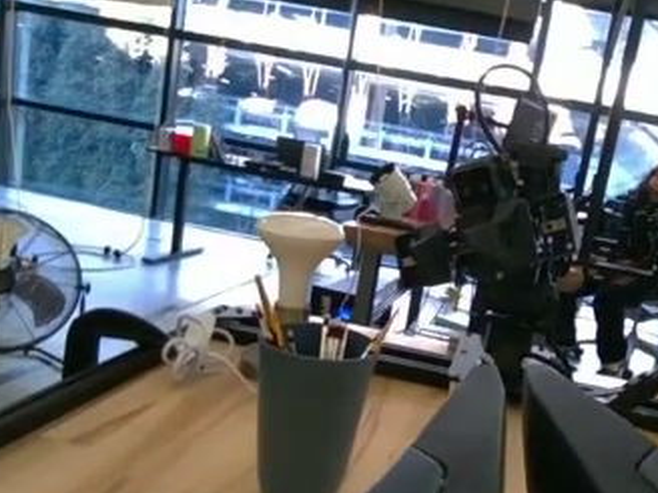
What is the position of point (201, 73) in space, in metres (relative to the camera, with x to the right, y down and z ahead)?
(-0.841, -1.183, 4.772)

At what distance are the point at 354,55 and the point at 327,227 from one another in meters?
3.999

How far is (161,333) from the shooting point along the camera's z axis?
727 millimetres

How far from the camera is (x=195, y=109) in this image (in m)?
4.811

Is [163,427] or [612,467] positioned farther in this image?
[163,427]

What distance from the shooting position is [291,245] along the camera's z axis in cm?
68.5

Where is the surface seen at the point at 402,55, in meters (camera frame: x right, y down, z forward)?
(0.504, -1.286, 4.436)

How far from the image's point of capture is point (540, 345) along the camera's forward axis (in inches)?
30.01

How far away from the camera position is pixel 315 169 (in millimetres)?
4308

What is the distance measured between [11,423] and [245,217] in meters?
4.273

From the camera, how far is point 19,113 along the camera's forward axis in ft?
16.695

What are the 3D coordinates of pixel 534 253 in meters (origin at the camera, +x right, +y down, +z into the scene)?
(0.183, 0.006, 0.561)

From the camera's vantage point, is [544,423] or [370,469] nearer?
[544,423]

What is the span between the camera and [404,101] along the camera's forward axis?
445.0 centimetres

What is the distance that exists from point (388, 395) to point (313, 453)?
0.268m

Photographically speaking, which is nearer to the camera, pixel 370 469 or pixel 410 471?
pixel 410 471

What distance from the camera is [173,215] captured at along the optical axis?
4691 mm

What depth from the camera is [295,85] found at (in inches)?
182.02

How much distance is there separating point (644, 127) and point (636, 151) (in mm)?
163

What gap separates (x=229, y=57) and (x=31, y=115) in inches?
58.49

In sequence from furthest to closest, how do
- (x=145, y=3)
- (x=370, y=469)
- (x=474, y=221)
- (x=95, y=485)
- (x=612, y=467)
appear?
(x=145, y=3) → (x=474, y=221) → (x=370, y=469) → (x=95, y=485) → (x=612, y=467)

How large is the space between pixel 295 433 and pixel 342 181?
3.836 metres

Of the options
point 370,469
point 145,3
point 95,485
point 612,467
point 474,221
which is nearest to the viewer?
point 612,467
